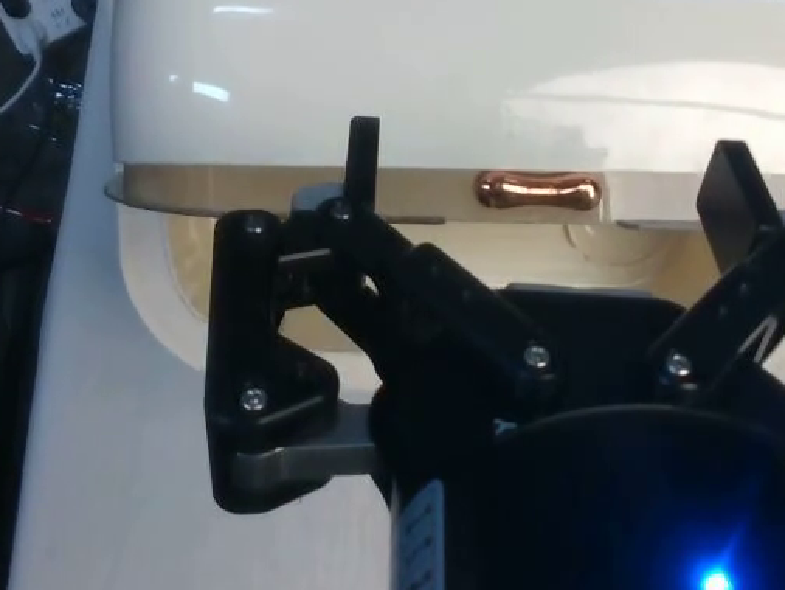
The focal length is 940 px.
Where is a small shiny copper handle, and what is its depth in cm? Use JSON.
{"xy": [500, 188], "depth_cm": 32.5}
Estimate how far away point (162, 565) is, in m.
0.653
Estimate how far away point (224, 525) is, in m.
0.648
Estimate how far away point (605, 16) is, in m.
0.322
